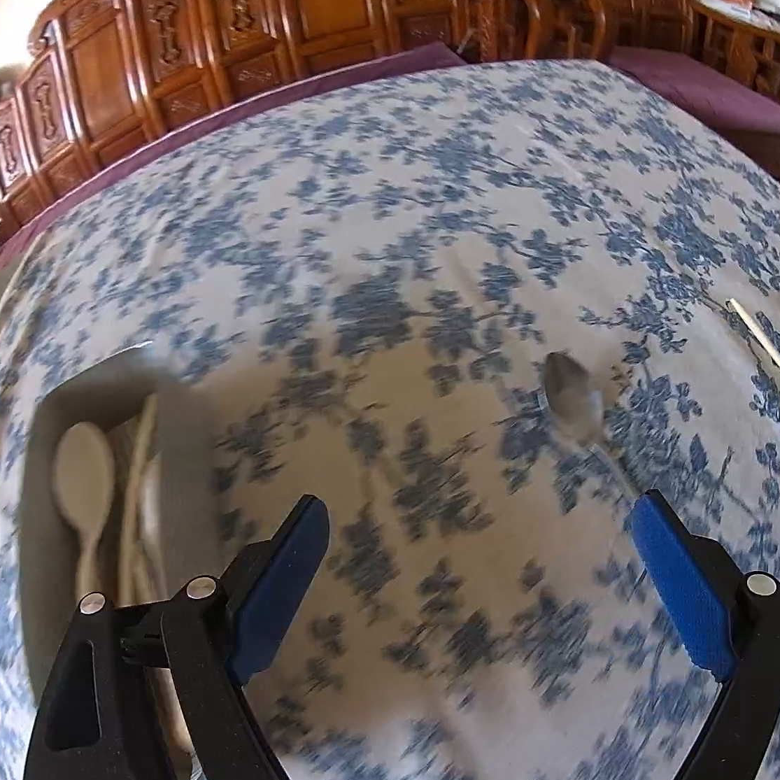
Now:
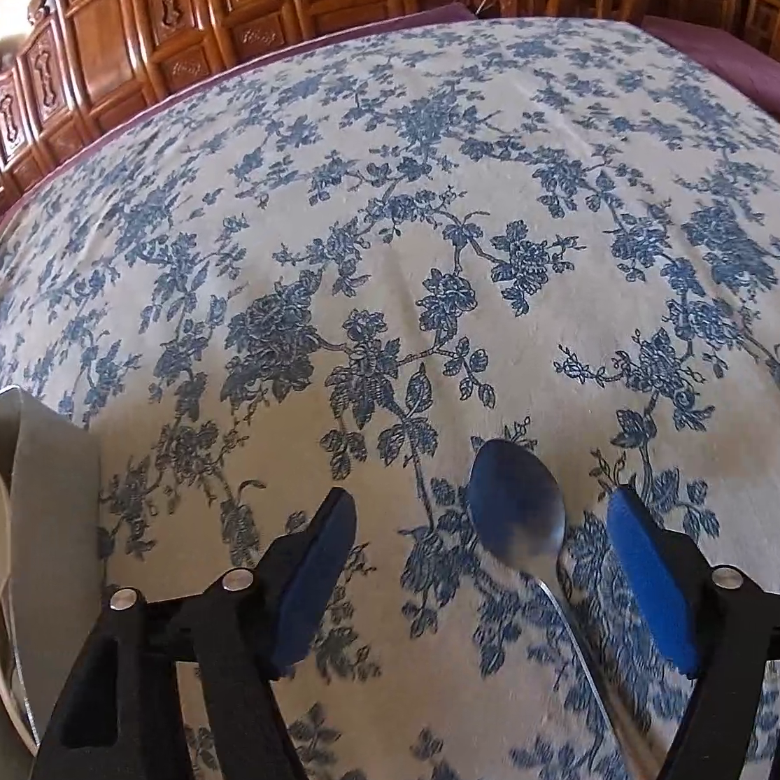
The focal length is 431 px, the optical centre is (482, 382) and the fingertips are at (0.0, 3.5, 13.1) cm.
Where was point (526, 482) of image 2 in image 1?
[574, 381]
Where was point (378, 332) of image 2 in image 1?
[456, 303]
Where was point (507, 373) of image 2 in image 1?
[549, 323]
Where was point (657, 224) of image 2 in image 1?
[635, 227]
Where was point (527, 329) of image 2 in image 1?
[557, 297]
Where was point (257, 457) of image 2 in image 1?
[376, 388]
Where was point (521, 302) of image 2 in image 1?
[550, 281]
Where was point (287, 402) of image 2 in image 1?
[394, 350]
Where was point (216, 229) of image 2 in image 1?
[295, 238]
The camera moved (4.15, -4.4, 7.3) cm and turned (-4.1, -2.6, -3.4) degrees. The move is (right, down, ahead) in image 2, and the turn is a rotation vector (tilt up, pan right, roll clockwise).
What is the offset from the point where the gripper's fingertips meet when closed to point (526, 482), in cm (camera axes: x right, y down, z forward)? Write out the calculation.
Same point in image 1: (574, 381)
Lens distortion: small
Corrected for the turn = (574, 381) rotated by (4.1, 2.6, 3.4) degrees = (596, 356)
Shift in y = 356 − 482 = -126 px
Pixels from centre = 356 − 382 = -26 px
Depth = (focal length × move down − pixels from centre × move ahead) / shift = (431 × (-4.4) − (-26) × 7.3) / (-126) = (-1896.4 − (-189.8)) / (-126) = -1706.6 / (-126) = 13.5 cm
Right of the camera = (x − centre x) × depth / focal length = (526 − 482) × 13.5 / 431 = 1.4 cm
Down from the camera = (y − centre y) × depth / focal length = (482 − 382) × 13.5 / 431 = 3.1 cm
Offset = (right, down, depth) − fingertips = (1.4, 3.1, 13.5) − (0.0, 3.5, 13.1) = (1.4, -0.4, 0.4) cm
If I closed now, would that point be between the fingertips? maybe
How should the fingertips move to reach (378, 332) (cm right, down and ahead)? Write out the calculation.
Same point in image 1: (456, 303)
Lens distortion: small
Corrected for the turn = (456, 303) rotated by (4.1, 2.6, 3.4) degrees = (481, 270)
Shift in x = 481 − 378 = 103 px
Pixels from centre = 481 − 482 = -1 px
Depth = (focal length × move right − pixels from centre × move ahead) / shift = (431 × 4.15 − (-1) × 7.3) / 103 = (1788.65 − (-7.3)) / 103 = 1795.95 / 103 = 17.4 cm
Right of the camera = (x − centre x) × depth / focal length = (378 − 482) × 17.4 / 431 = -4.2 cm
Down from the camera = (y − centre y) × depth / focal length = (332 − 382) × 17.4 / 431 = -2.0 cm
Offset = (right, down, depth) − fingertips = (-4.2, -2.0, 17.4) − (0.0, 3.5, 13.1) = (-4.2, -5.5, 4.3) cm
If I closed now, would that point be between the fingertips? no
